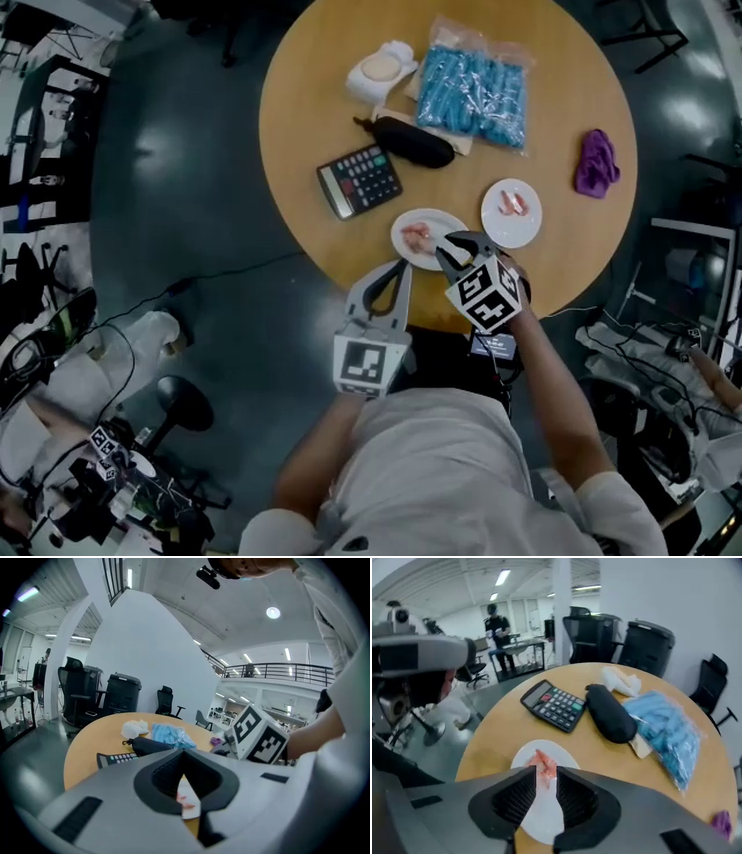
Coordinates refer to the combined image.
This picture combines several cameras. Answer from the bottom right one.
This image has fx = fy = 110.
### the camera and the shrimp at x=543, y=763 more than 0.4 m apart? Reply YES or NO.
NO

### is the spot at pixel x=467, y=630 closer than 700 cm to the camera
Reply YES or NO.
YES

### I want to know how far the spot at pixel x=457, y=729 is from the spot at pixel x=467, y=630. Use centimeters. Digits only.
474.2

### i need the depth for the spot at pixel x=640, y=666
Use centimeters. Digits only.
113.1

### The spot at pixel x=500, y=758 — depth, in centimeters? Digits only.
19.3

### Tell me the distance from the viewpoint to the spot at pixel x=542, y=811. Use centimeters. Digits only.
12.8

